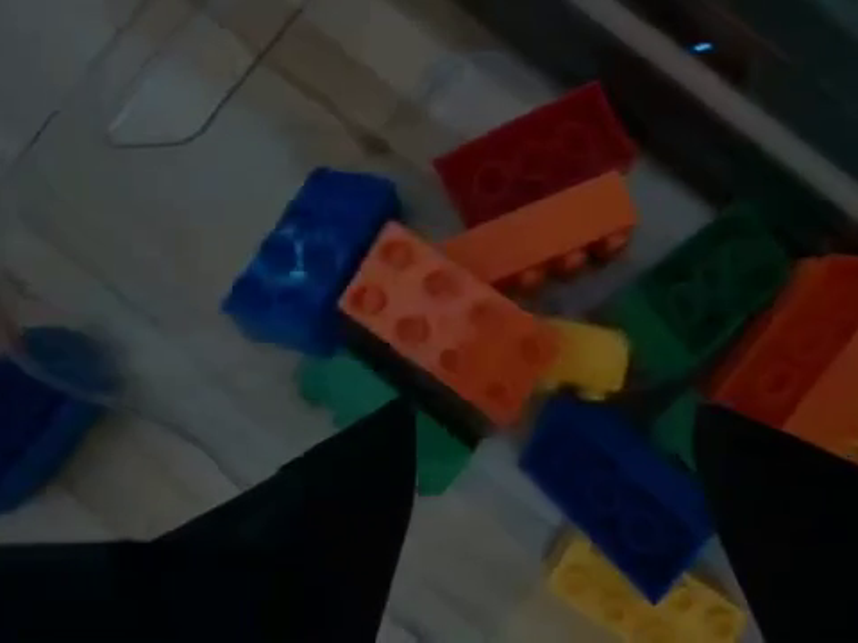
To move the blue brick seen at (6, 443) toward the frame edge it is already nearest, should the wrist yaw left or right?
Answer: right
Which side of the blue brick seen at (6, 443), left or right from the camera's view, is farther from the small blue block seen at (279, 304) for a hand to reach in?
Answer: left
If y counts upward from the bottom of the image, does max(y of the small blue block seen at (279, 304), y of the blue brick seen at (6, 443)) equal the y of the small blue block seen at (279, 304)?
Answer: yes
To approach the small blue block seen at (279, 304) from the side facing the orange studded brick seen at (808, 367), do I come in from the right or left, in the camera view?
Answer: right
